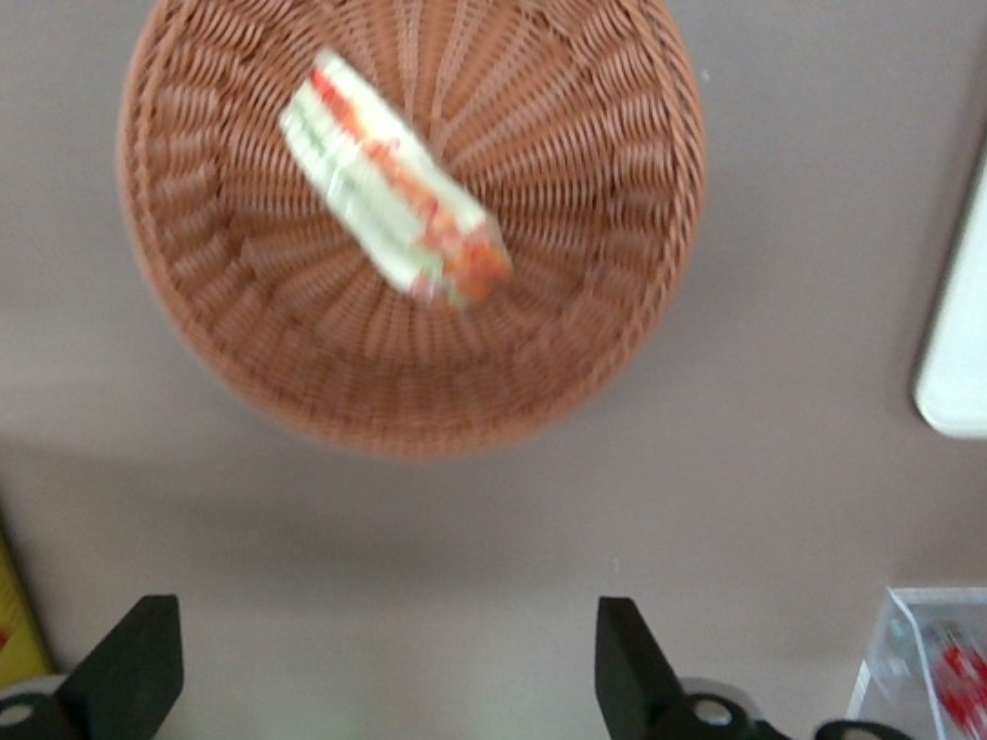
[request] From the tips of the fingers, how far forward along the approach axis is the basket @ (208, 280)?
(A) 24.6 cm
(B) 47.3 cm
(C) 90.6 cm
(D) 173.7 cm
[reply] A
[request] Shift needed to aim at the basket, excluding any forward motion?
(A) right: 12.0 cm / down: 6.8 cm
(B) left: 12.0 cm / down: 6.8 cm
(C) left: 12.0 cm / up: 6.8 cm
(D) right: 12.0 cm / up: 6.8 cm
[reply] C
[request] Check the distance from my fingertips to the tray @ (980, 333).
(A) 74.6 cm
(B) 43.9 cm
(C) 25.8 cm
[reply] B
[request] Determine whether the sandwich is within 14 cm of the end-effector fingertips.
(A) Yes
(B) No
[reply] B
